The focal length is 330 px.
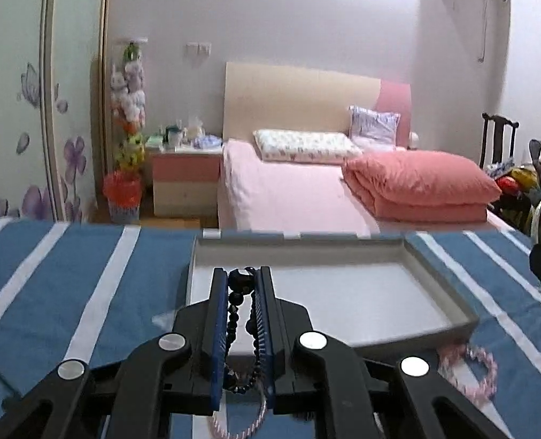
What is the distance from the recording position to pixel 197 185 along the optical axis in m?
2.050

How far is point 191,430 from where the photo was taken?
217mm

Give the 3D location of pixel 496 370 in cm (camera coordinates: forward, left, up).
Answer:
(27.3, -25.3, -17.1)

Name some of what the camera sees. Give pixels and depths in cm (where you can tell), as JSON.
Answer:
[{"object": "striped table", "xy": [29, 303], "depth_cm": 30.0}, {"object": "dark bead strand", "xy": [239, 328]}, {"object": "grey tray", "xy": [385, 292], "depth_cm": 40.9}]

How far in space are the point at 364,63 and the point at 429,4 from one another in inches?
35.11

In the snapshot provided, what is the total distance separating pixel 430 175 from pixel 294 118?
1.195 meters

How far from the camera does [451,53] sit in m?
2.311

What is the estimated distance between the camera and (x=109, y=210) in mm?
1933

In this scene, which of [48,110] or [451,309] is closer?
[451,309]

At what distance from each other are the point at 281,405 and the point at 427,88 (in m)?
2.916

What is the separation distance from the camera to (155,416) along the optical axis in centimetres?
5.2

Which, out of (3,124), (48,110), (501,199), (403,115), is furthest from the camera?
(403,115)

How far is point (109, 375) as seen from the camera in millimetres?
68

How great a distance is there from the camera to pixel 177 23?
6.199ft

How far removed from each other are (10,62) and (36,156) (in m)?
0.471

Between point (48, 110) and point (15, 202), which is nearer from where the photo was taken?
point (15, 202)

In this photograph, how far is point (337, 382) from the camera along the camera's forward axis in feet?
0.211

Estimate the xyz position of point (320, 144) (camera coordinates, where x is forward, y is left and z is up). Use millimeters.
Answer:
(2025, -319, 464)
